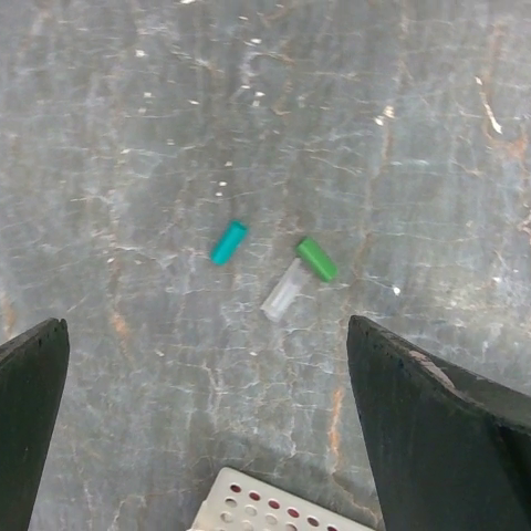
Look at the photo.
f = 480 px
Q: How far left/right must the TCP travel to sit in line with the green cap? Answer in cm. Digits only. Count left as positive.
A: -6.5
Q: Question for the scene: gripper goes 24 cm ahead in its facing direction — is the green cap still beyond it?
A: No.
